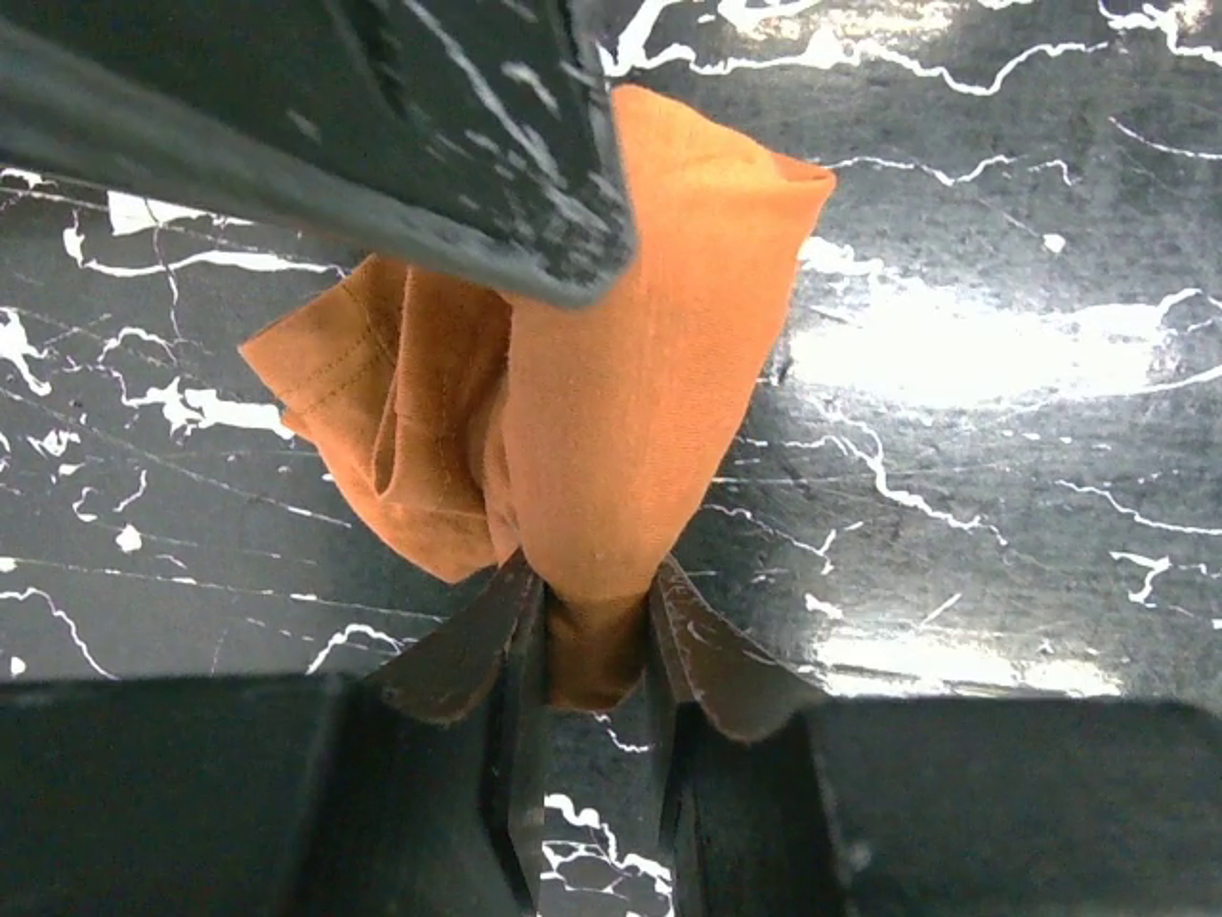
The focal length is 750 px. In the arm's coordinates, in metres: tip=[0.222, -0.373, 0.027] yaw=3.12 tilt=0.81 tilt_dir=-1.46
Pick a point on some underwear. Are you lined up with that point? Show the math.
Underwear: at (608, 409)
Going straight down, the gripper lands at: (604, 561)
Gap right in the image ≈ 0.006 m
Gap up in the image ≈ 0.029 m
Image right, in the arm's axes = (cos(yaw), sin(yaw)) = (cos(3.12), sin(3.12)) = (-1.000, 0.022)
Image up, in the arm's axes = (-sin(yaw), cos(yaw)) = (-0.022, -1.000)
Move = gap right × image right + gap up × image up = 0.006 × (-1.000, 0.022) + 0.029 × (-0.022, -1.000) = (-0.007, -0.029) m
Goal = tip + move = (0.222, -0.373) + (-0.007, -0.029) = (0.215, -0.402) m
Length of the move = √((-0.007)² + (-0.029)²) = 0.030 m
Lined up (within 0.02 m)? 0.030 ≥ 0.02, so no
